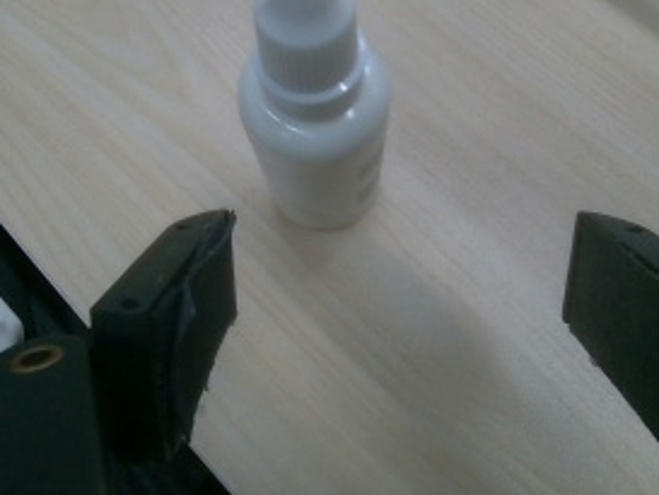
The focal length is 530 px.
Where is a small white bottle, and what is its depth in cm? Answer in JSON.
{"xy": [315, 92], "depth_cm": 8.8}
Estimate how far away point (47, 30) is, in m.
0.162
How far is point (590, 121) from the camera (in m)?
0.152
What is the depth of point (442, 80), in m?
0.156
